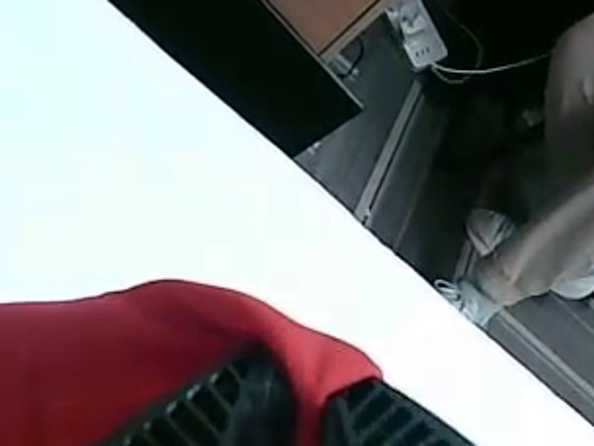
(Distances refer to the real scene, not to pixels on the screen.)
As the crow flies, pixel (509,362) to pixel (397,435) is 38.0 centimetres.
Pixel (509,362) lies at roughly 47.5 centimetres from the camera.
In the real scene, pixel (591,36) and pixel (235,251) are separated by 115.4 centimetres, point to point.
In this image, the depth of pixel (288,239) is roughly 42.4 centimetres.
